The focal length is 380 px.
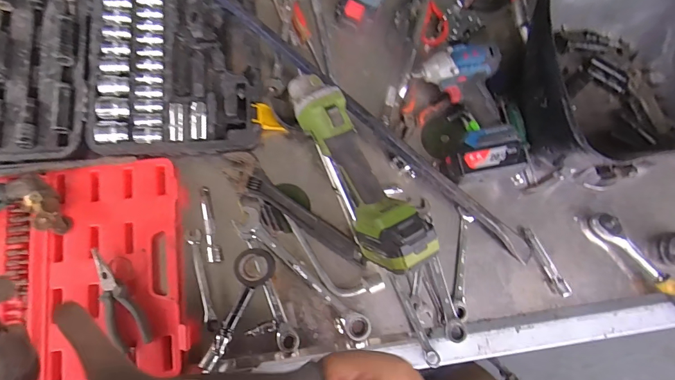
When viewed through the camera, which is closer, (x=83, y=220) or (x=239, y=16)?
(x=83, y=220)

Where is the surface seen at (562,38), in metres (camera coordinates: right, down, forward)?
(0.366, -0.247, 0.636)

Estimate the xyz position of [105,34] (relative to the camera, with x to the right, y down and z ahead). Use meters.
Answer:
(-0.363, -0.243, 0.577)

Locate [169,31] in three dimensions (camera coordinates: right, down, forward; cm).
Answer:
(-27.1, -25.4, 59.8)

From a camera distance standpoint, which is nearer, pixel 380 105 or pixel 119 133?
pixel 119 133

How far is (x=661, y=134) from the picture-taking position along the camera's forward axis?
0.59 metres

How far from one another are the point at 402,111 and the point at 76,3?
557 mm

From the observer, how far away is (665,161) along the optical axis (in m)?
0.61

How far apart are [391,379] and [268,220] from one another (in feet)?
1.03

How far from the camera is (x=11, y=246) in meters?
0.53

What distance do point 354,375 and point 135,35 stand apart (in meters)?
0.58

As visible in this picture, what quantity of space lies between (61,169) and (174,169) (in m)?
0.16

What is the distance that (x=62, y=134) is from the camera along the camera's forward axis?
0.56 meters

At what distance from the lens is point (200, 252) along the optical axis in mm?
582

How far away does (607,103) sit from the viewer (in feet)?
2.08

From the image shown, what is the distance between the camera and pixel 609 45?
0.63 meters

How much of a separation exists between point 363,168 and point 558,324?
1.251 feet

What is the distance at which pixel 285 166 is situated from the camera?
64.6 cm

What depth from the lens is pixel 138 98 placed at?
57.5 cm

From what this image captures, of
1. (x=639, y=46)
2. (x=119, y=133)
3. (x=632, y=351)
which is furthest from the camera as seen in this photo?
(x=632, y=351)

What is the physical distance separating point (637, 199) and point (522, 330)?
0.889 feet

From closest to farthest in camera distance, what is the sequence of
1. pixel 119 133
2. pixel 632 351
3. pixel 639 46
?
pixel 119 133, pixel 639 46, pixel 632 351
